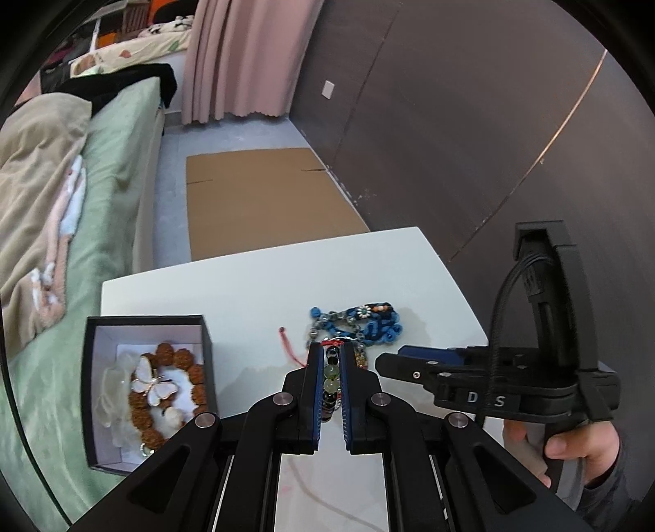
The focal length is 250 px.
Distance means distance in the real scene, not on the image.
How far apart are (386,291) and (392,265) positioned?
0.144 feet

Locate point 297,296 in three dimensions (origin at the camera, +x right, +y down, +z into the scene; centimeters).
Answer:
(-3.2, 1.3, 25.8)

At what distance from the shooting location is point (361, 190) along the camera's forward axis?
1.001 meters

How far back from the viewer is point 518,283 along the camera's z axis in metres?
0.514

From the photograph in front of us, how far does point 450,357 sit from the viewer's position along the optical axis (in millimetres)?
183

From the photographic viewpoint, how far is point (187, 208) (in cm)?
81.8

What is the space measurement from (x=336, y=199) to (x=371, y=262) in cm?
82.9

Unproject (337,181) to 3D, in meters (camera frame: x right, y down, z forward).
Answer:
(0.039, -0.492, 1.137)

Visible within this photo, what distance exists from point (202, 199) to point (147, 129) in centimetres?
37.9

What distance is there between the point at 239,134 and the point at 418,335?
141.6 centimetres

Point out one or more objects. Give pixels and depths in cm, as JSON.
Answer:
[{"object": "black box", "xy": [147, 323], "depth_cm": 14.9}]

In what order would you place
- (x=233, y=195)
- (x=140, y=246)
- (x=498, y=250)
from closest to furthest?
(x=140, y=246), (x=498, y=250), (x=233, y=195)

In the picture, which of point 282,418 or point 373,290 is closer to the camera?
point 282,418

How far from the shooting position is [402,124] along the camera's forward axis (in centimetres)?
71.2

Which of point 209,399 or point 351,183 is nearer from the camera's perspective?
point 209,399

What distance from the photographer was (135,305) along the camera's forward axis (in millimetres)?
195

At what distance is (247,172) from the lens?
1.014 meters

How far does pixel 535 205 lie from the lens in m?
0.427
